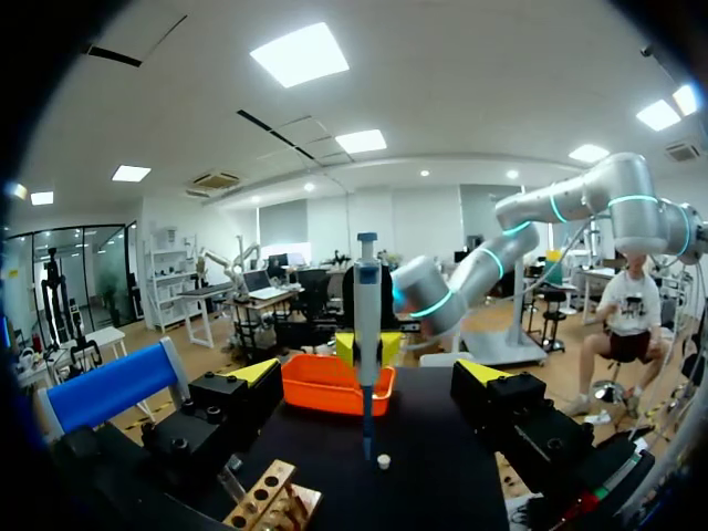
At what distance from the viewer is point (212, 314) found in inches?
165.76

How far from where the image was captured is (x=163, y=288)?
316.9cm

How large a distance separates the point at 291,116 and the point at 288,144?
2.329 ft

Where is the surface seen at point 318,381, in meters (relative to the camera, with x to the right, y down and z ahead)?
(-0.142, 0.314, 0.648)

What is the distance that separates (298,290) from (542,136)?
370.0cm

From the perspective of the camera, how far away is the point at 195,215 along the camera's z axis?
4110 mm

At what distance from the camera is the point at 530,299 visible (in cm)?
265.0

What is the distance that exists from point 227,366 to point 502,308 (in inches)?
167.53

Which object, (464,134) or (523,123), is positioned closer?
(523,123)

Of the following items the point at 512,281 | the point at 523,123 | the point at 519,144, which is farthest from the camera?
the point at 512,281

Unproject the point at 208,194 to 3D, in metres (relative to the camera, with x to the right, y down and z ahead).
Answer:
(-3.302, -1.743, 3.928)

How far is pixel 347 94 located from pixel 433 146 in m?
1.769

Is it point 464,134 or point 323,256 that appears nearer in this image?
point 464,134

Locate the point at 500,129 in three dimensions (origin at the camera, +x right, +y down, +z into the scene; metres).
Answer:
(1.718, -1.866, 2.184)

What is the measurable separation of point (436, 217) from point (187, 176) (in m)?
5.046

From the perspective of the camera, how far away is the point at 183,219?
12.354 feet

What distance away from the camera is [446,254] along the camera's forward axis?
16.548 ft

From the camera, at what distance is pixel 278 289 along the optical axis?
2394 millimetres

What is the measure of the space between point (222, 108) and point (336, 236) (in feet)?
13.562

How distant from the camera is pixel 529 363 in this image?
69.94 inches

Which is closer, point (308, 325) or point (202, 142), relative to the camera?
point (308, 325)

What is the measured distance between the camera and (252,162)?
3022 millimetres

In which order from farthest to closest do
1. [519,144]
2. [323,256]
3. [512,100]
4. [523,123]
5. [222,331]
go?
[323,256]
[222,331]
[519,144]
[523,123]
[512,100]
